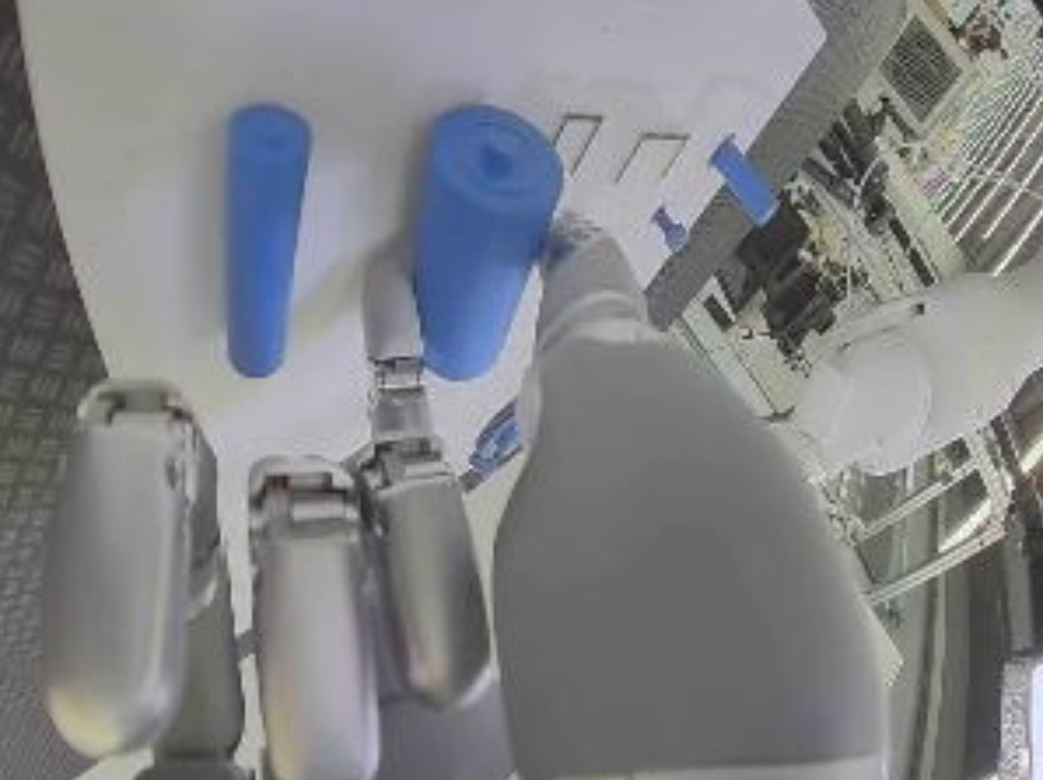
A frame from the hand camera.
From the camera's viewpoint, should the thick blue cylinder at 477,236 be moved left or right to close the sideways gap to the thinner blue peg?
Left.
To move the thinner blue peg onto the spot of the thick blue cylinder at 477,236 by the shortest path, which way does it go in the image, right or left?
Right.
